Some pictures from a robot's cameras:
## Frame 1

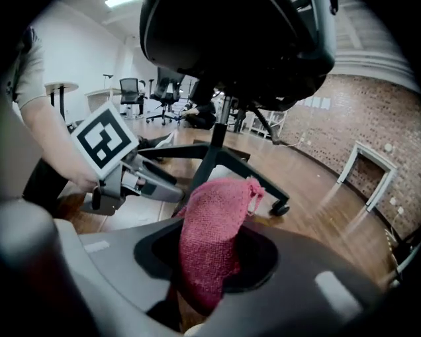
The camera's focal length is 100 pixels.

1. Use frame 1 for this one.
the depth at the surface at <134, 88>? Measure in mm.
About 1573 mm from the camera.
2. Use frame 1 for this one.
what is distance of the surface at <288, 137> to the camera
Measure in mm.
2599 mm from the camera.
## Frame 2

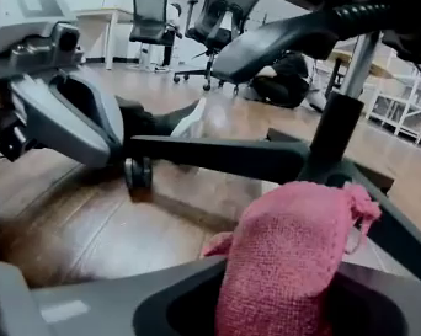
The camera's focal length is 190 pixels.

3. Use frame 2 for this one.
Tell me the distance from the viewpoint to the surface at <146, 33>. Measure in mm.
Somewhere near 2154 mm.
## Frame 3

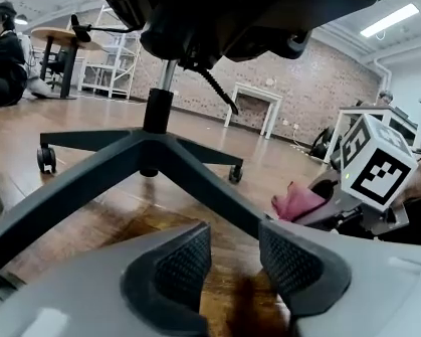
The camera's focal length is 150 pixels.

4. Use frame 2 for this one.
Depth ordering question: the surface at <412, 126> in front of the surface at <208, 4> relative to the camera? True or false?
false
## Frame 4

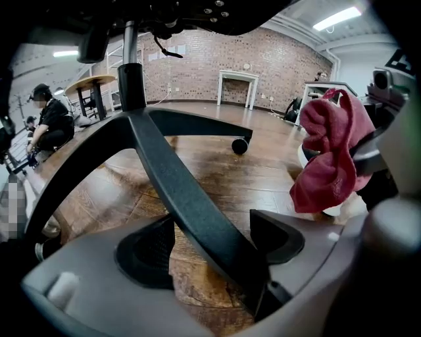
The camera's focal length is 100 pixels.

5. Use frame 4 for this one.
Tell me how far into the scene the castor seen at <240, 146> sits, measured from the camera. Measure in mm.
The depth is 357 mm.
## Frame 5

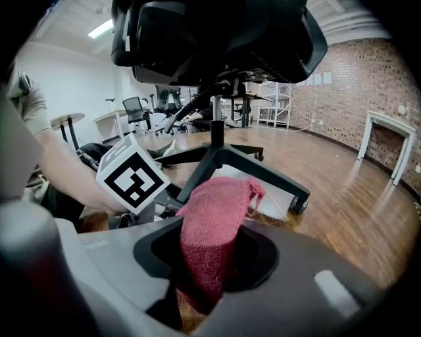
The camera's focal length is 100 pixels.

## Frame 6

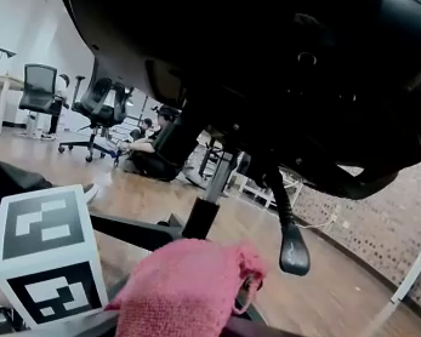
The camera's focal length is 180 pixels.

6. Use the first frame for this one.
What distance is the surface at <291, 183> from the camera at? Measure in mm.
Approximately 624 mm.
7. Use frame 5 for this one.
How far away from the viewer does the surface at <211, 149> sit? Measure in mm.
I'd estimate 343 mm.
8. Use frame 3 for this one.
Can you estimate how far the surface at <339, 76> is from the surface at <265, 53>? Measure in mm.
Just about 1817 mm.
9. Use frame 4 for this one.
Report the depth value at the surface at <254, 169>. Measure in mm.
It's about 307 mm away.
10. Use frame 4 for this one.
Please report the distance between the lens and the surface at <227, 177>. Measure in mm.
271 mm.
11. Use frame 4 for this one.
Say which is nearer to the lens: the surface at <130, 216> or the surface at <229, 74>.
The surface at <130, 216> is closer.
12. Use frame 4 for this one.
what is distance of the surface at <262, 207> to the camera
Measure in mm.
About 201 mm from the camera.
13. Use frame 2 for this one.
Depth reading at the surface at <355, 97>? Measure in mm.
Close to 178 mm.
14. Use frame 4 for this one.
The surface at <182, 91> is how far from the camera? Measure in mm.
Depth: 2335 mm.
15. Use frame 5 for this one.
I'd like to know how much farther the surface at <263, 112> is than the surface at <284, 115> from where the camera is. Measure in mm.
It's 952 mm farther away.
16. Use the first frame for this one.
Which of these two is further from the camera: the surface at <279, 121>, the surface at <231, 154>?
The surface at <279, 121> is deeper.
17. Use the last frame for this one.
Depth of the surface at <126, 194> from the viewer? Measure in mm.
Looks like 1022 mm.
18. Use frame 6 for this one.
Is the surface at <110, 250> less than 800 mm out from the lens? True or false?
true
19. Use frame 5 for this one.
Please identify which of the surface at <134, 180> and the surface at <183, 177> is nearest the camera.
The surface at <134, 180> is closer to the camera.
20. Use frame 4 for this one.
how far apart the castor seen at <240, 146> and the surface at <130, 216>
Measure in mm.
381 mm or so.
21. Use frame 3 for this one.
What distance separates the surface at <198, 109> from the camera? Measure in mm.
Looks like 2964 mm.
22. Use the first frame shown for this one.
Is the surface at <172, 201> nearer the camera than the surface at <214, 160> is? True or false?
true
